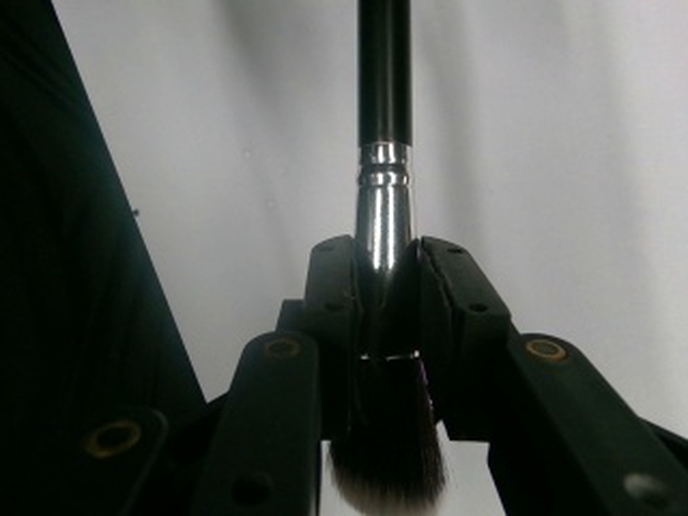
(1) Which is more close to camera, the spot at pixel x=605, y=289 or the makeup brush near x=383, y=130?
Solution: the makeup brush near x=383, y=130
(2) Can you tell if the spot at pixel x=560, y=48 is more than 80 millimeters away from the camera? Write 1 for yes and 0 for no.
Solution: 1
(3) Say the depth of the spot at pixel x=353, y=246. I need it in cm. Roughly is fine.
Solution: about 10 centimeters
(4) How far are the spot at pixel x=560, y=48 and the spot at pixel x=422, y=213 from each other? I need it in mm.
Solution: about 84 millimeters
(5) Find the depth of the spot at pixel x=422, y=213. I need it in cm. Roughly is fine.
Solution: about 20 centimeters
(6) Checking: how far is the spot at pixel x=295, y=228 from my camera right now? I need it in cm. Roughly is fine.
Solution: about 20 centimeters
